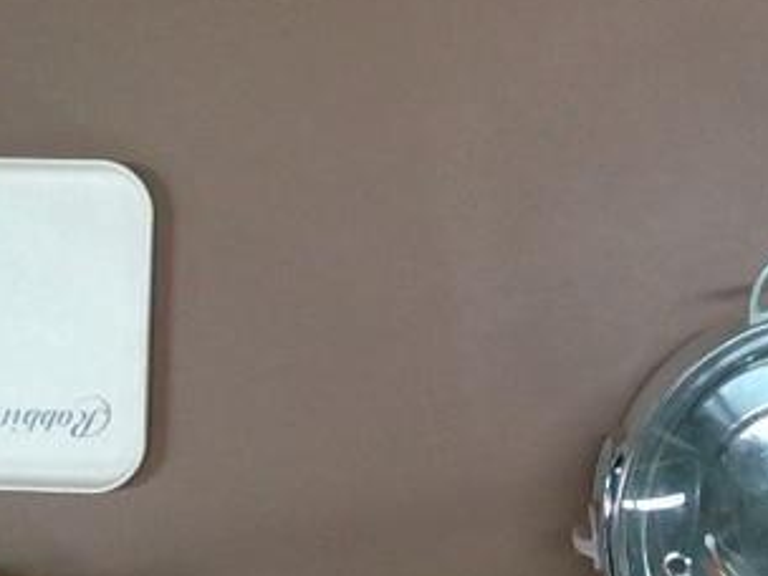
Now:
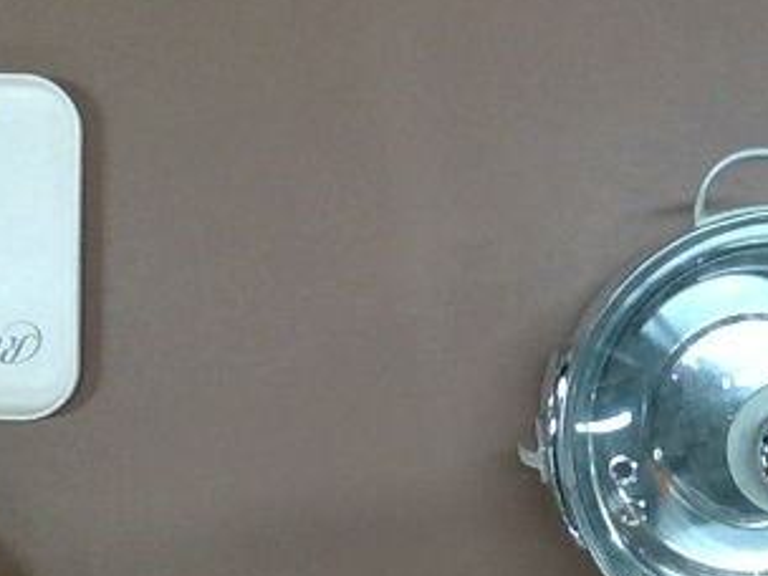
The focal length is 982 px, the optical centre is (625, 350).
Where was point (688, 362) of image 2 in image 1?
[741, 446]
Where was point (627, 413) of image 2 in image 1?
[680, 494]
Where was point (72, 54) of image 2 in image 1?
[144, 139]
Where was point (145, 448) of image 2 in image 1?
[207, 521]
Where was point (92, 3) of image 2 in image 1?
[165, 91]
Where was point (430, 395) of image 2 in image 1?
[485, 473]
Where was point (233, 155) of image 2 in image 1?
[297, 237]
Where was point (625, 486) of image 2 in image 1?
out of view
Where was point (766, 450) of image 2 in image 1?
out of view
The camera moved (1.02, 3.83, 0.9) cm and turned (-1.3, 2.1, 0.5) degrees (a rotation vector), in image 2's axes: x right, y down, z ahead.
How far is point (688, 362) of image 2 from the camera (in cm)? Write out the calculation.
Same point in image 1: (741, 446)
Lens distortion: small
With the camera's turn undone = (741, 446) rotated by (1.3, -2.1, -0.5) degrees = (705, 422)
Shift in y = 422 − 362 = 60 px
Pixels from centre = 422 − 350 = 72 px
Depth = (focal length × move down − pixels from centre × move ahead) ÷ shift = (982 × 3.83 − 72 × 0.9) ÷ 60 = (3761.06 − 64.8) ÷ 60 = 3696.26 ÷ 60 = 61.6 cm
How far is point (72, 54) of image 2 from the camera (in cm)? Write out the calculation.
Same point in image 1: (144, 139)
Lens distortion: small
With the camera's turn undone = (144, 139) rotated by (1.3, -2.1, -0.5) degrees = (94, 116)
Shift in y = 116 − 54 = 62 px
Pixels from centre = 116 − 350 = -234 px
Depth = (focal length × move down − pixels from centre × move ahead) ÷ shift = (982 × 3.83 − (-234) × 0.9) ÷ 62 = (3761.06 − (-210.6)) ÷ 62 = 3971.66 ÷ 62 = 64.1 cm
